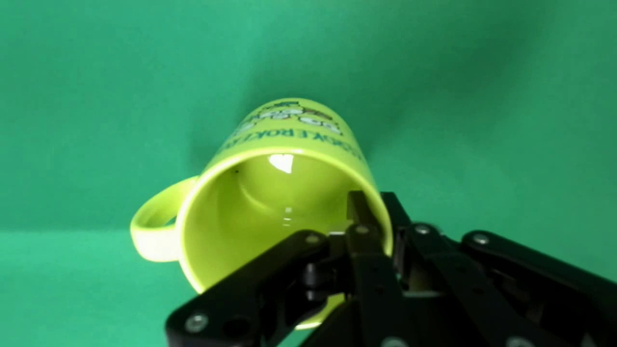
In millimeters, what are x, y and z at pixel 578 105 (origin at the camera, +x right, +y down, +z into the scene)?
(154, -40, 204)

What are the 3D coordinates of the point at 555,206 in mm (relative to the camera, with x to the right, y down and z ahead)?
(157, 20, 228)

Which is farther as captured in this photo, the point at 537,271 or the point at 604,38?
the point at 604,38

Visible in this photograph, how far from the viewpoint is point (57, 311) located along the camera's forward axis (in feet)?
0.972

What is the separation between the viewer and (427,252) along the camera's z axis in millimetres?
112

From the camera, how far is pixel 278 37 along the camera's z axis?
0.202 metres

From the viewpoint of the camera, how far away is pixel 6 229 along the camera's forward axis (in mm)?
268

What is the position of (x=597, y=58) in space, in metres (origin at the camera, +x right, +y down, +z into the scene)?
(0.157, -0.064, 0.194)

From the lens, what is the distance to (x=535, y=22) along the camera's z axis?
19.0 cm

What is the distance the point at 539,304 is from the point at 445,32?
0.486ft

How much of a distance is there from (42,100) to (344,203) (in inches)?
8.02

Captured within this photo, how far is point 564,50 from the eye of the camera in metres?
0.194

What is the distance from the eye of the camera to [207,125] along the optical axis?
0.225 meters

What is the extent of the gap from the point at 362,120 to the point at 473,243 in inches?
4.53

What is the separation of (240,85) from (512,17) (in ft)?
0.509

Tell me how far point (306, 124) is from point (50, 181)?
206mm

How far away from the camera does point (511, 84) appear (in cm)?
20.2

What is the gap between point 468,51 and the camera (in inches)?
7.78

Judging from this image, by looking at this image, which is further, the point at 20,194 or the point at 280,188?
the point at 20,194

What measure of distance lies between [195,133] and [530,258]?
19.2cm

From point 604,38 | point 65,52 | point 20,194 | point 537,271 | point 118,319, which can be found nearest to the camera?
point 537,271

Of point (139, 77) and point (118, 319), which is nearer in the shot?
point (139, 77)

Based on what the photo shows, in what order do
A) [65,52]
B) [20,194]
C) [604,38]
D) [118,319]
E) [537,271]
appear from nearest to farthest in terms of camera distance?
[537,271], [604,38], [65,52], [20,194], [118,319]
